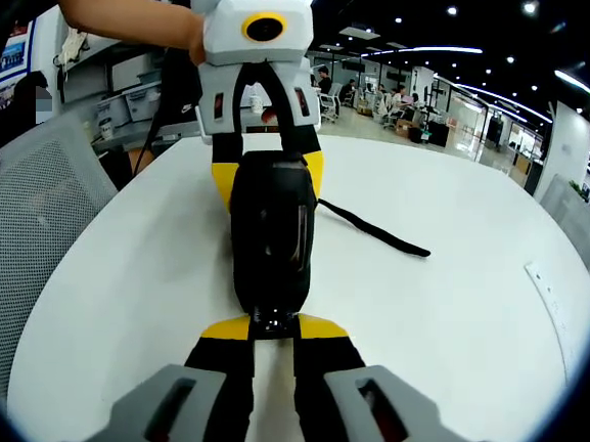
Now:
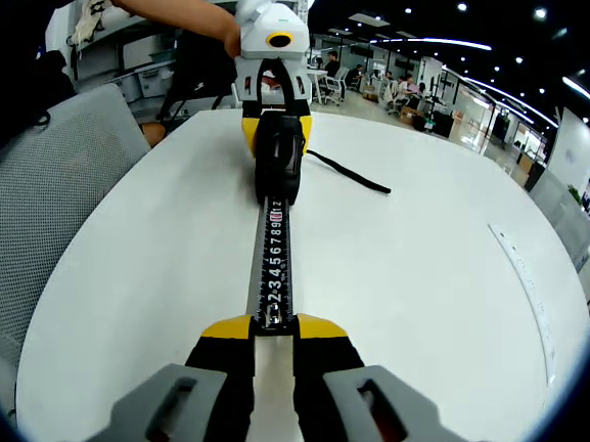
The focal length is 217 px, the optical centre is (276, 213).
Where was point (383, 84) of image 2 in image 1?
[377, 98]
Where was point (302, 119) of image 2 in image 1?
[307, 158]
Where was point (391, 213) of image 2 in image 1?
[430, 287]
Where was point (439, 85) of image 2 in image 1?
[432, 94]
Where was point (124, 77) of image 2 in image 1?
[111, 99]
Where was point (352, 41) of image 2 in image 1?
[343, 56]
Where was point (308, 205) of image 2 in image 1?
[320, 295]
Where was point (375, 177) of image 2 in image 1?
[404, 228]
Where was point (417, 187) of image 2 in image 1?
[451, 234]
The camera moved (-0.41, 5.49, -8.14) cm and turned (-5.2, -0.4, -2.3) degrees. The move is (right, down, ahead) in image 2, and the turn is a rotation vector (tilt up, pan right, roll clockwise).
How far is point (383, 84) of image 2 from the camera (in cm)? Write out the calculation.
Match in image 1: (377, 98)
Lens distortion: too large to triangulate
Depth by eye ~ 419.0 cm
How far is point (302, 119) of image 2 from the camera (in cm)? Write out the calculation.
Match in image 1: (307, 158)
Lens distortion: too large to triangulate
Depth by eye ~ 23.8 cm
